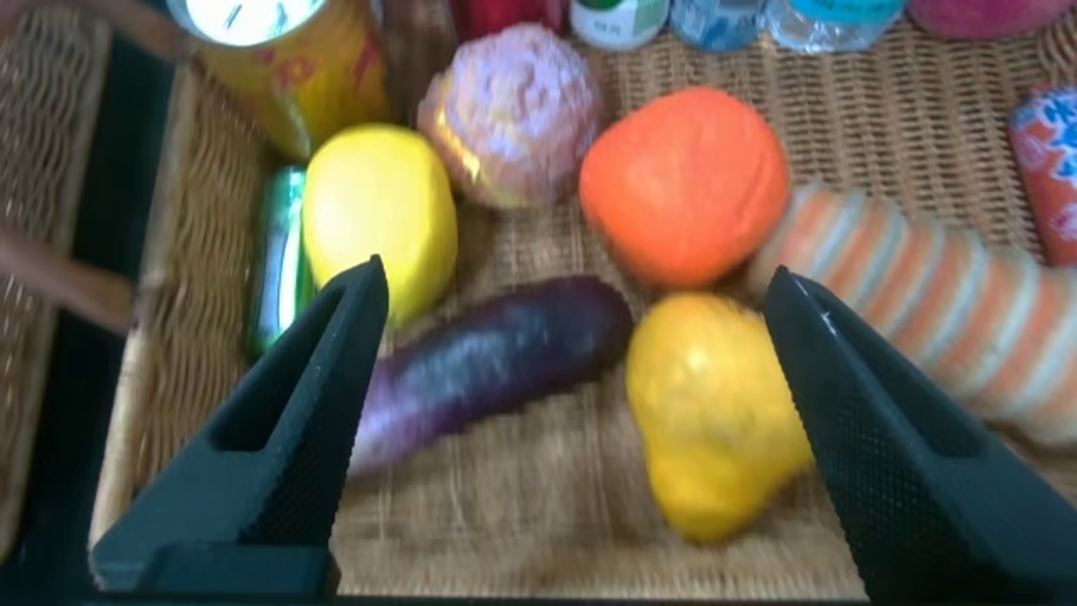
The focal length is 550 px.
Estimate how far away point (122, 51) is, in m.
0.288
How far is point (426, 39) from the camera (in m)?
0.282
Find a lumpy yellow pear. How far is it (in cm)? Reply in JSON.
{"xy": [716, 413], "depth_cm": 17.2}
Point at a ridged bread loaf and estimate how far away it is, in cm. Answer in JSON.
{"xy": [934, 312], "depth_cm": 19.7}
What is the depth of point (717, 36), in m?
0.267
